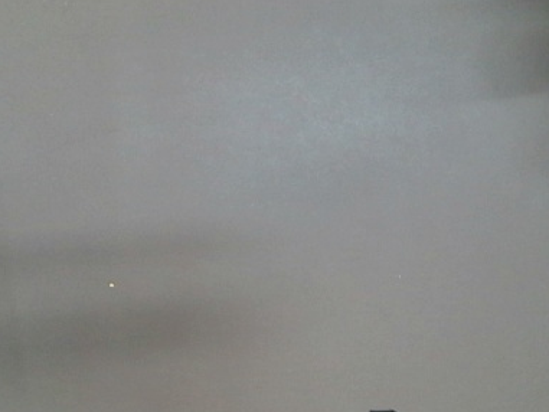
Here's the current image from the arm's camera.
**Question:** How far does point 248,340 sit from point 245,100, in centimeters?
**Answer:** About 26.0 centimeters

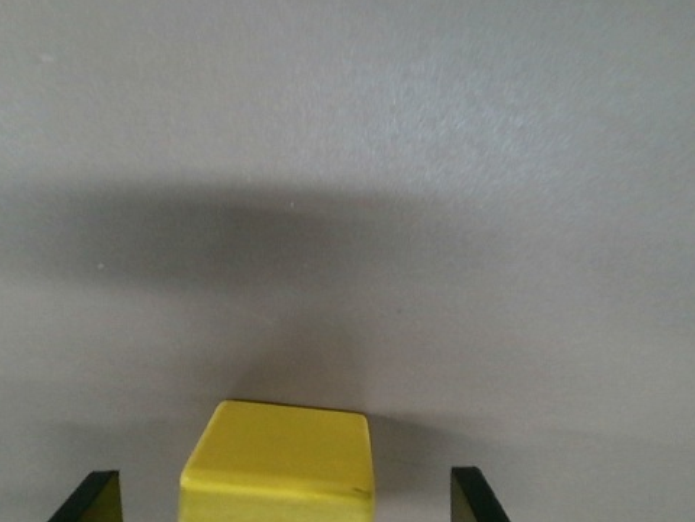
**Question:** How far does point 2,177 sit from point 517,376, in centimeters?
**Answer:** About 17.6 centimeters

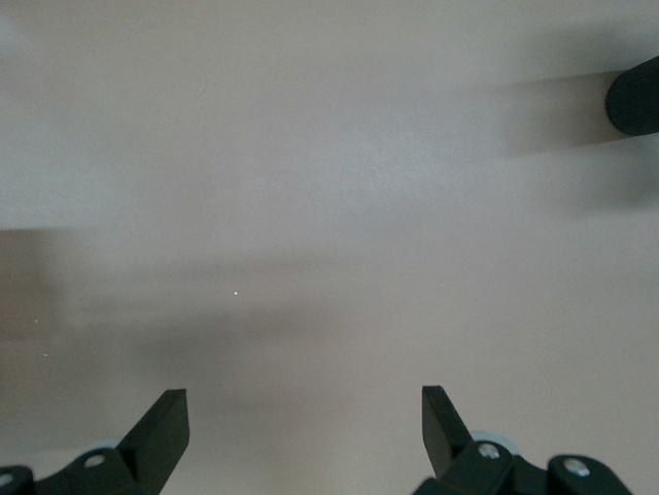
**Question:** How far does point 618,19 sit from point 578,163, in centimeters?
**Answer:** About 20.4 centimeters

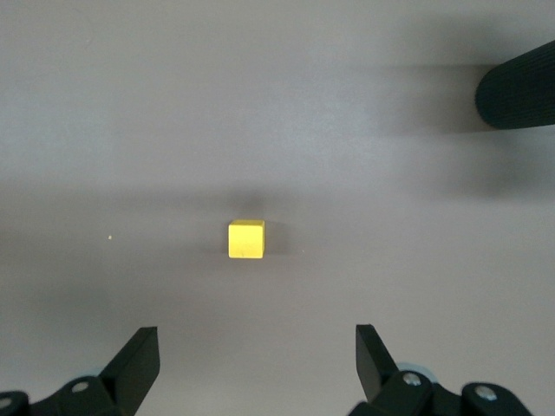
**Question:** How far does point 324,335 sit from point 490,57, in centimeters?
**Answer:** About 49.8 centimeters

